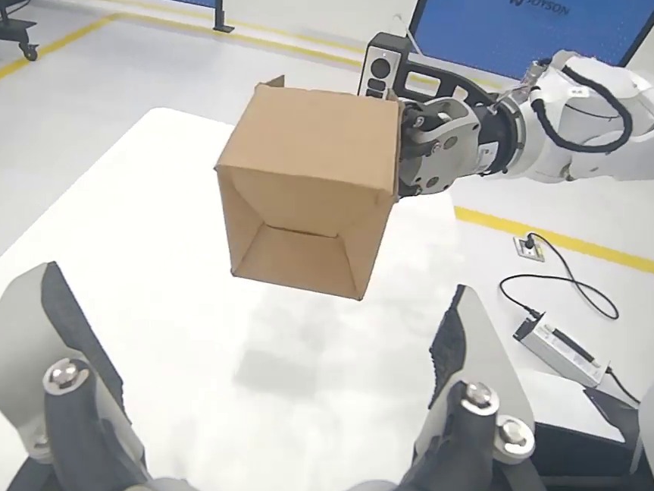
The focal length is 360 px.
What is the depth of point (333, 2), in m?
2.546
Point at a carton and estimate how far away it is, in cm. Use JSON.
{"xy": [307, 167], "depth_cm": 15.9}
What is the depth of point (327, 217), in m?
0.172
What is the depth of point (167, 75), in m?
2.194
